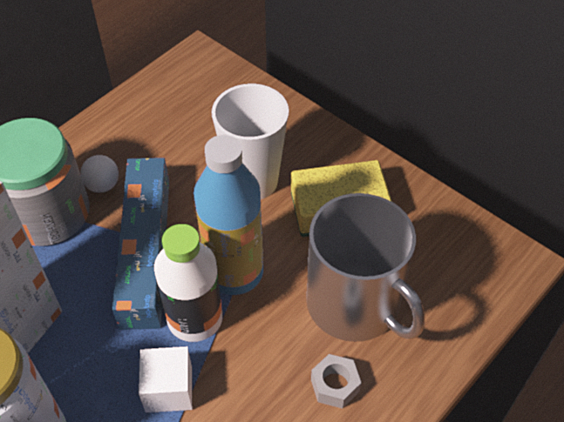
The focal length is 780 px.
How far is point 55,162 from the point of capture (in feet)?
2.354

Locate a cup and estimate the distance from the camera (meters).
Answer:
(251, 120), 0.808 meters

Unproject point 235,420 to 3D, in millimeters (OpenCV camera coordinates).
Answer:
(-41, 185, 682)

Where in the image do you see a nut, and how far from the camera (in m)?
(337, 368), 0.700 m

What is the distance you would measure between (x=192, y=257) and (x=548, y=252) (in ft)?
1.222

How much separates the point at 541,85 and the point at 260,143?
1.074 ft

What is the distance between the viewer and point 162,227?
0.770 metres

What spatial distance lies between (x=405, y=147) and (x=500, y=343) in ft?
1.343

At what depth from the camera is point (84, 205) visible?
0.790 meters

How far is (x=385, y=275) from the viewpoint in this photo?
642 mm

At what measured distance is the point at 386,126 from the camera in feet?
3.537

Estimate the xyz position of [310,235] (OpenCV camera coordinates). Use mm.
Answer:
(25, 21, 665)

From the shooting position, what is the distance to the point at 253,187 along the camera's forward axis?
2.155 ft

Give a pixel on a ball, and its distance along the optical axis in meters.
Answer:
(99, 173), 0.804 meters

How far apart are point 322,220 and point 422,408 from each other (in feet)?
0.616

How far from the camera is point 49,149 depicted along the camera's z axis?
726mm

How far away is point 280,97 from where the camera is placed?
30.13 inches
